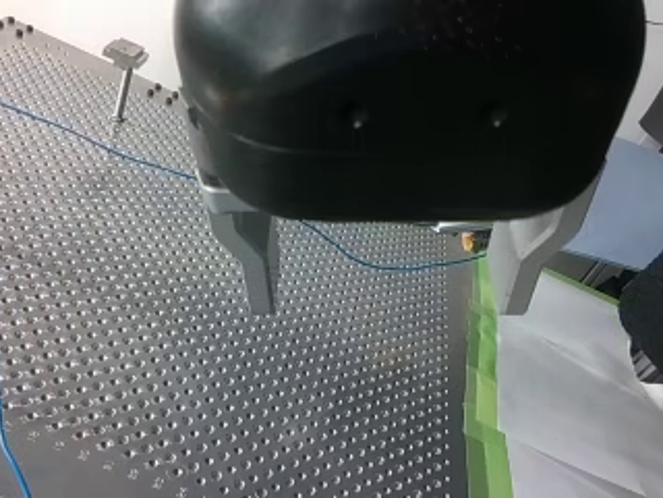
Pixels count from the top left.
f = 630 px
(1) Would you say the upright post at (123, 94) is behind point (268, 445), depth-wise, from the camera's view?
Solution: Yes.
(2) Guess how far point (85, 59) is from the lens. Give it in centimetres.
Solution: 99.5 centimetres.
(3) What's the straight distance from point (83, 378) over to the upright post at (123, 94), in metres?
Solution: 0.468 metres.
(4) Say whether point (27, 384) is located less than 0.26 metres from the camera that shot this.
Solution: No.
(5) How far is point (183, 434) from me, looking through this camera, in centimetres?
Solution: 53.0 centimetres.
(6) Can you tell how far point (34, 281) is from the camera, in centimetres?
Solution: 59.8 centimetres.
